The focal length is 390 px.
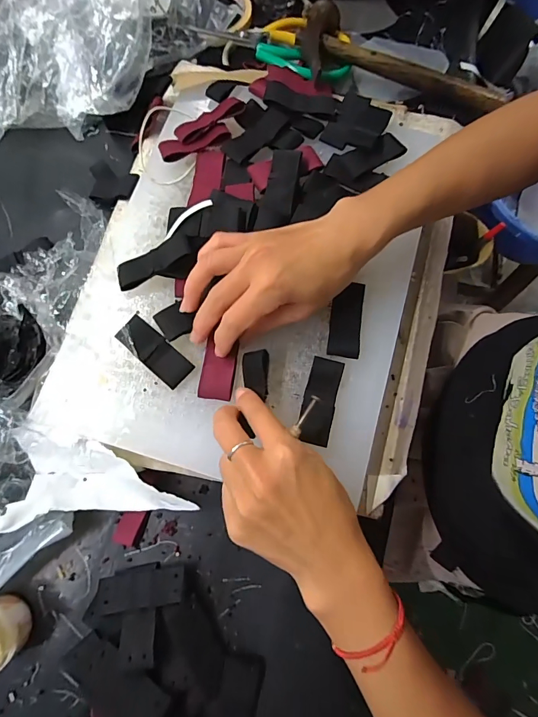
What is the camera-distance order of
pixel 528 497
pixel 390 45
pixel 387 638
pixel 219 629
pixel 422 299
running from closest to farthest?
pixel 387 638 < pixel 528 497 < pixel 219 629 < pixel 422 299 < pixel 390 45

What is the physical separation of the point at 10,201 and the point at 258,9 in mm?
364

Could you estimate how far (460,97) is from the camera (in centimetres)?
41.6

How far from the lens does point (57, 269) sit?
0.32 metres

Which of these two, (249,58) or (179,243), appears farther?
(249,58)

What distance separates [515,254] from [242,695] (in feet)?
2.22

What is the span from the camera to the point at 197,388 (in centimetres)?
30.6

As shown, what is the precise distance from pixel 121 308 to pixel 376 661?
30.0 centimetres

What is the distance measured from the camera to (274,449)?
0.769 feet

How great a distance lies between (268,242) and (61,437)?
21.2cm

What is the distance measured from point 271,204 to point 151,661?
35.7 centimetres

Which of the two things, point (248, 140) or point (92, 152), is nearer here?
point (248, 140)

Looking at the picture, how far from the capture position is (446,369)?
0.42 m

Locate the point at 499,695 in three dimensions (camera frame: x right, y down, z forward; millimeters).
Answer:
(547, 800, 909)

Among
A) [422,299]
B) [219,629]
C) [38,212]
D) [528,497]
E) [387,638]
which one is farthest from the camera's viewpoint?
[38,212]

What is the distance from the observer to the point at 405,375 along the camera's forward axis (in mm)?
332

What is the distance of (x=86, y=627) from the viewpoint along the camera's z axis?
30.4 centimetres

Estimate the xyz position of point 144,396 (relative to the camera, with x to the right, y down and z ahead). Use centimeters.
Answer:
(-9.7, 3.0, 30.6)

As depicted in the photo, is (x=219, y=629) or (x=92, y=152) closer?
(x=219, y=629)

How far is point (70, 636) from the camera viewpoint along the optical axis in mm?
303

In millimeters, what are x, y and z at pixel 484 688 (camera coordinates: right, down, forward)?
(512, 783, 909)

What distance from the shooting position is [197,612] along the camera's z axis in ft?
1.00

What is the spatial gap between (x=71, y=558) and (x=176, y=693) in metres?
0.13
